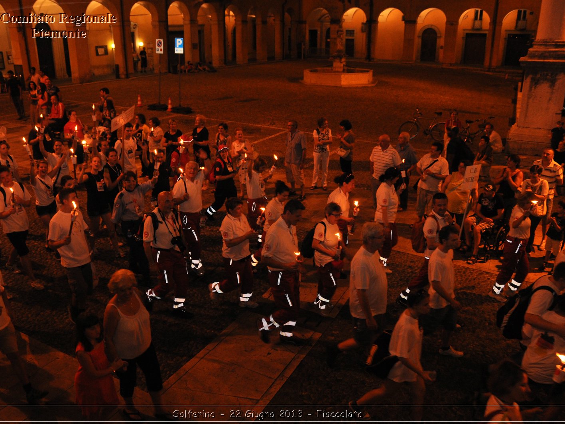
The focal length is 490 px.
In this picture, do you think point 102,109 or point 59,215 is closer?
point 59,215

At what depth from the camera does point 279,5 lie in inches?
1804

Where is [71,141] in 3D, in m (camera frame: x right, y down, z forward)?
(-5.86, -1.96, 13.32)

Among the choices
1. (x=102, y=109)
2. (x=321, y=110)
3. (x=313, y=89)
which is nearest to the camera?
(x=102, y=109)

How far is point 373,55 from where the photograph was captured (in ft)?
148

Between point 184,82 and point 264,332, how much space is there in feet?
91.3

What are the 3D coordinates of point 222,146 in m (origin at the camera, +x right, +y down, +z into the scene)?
(-1.29, -1.41, 10.40)

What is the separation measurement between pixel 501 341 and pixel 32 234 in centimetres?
858

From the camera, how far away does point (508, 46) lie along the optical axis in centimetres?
4000

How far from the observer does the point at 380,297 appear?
18.0 feet

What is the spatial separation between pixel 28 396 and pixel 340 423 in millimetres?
3366

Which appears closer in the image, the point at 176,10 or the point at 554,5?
the point at 554,5

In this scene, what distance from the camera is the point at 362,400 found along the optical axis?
496 cm

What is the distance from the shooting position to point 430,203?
9.53 meters

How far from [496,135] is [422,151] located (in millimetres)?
4190

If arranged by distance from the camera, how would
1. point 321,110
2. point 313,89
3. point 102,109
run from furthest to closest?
point 313,89
point 321,110
point 102,109

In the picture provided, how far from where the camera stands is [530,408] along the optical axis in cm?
497

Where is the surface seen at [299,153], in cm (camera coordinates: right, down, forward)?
(39, -133, 1107)

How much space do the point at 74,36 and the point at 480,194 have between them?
29.0m

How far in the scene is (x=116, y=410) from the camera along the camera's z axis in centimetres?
516

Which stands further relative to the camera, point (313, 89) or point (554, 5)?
point (313, 89)

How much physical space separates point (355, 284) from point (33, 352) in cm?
415

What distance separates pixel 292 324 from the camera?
246 inches
